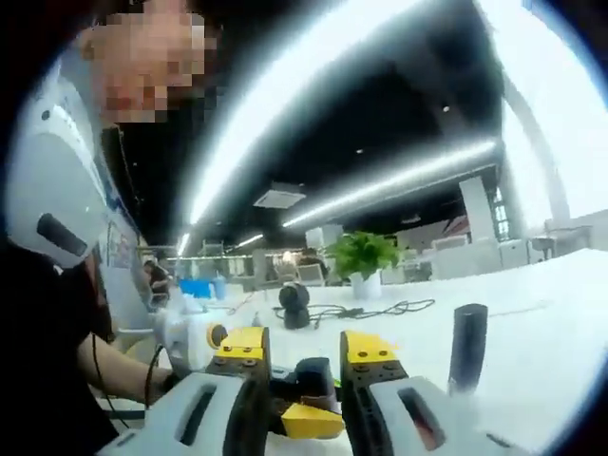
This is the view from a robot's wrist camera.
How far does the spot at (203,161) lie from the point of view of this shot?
The depth is 2512mm.
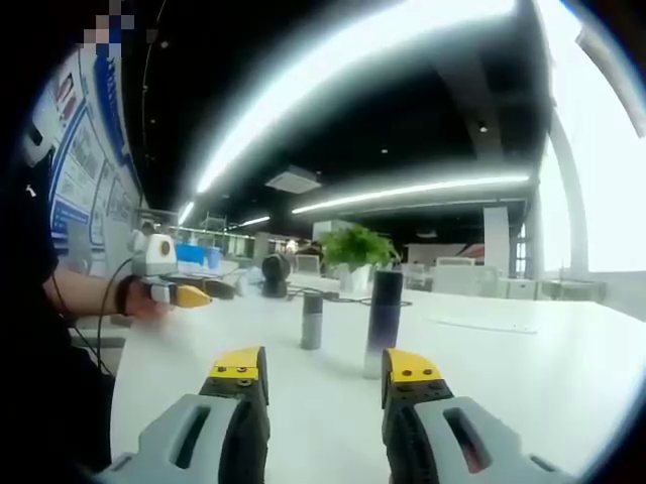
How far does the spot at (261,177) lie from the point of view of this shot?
The depth is 3969mm.
